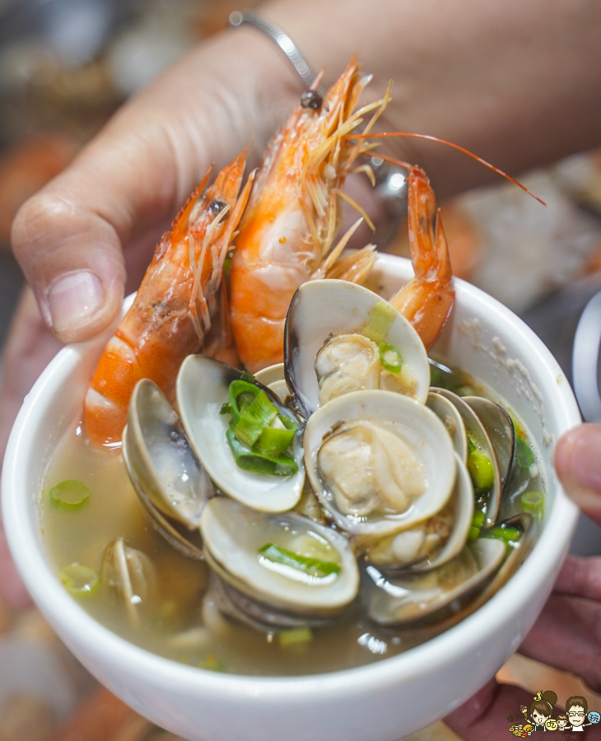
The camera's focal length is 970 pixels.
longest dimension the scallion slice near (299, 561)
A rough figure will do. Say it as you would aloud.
Two centimetres.

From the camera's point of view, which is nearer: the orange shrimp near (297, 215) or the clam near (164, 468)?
The clam.

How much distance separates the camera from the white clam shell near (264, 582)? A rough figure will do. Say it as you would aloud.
Twenty centimetres.

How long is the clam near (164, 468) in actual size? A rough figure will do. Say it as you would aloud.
Four centimetres.

